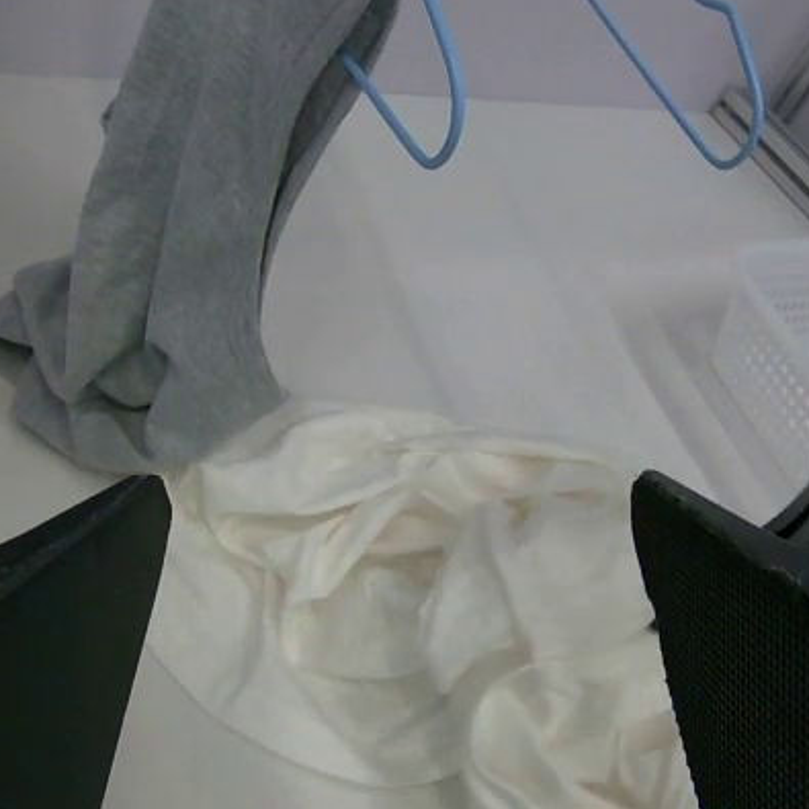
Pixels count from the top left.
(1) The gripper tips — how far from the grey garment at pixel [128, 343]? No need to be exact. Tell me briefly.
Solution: Around 34 centimeters to the grey garment at pixel [128, 343].
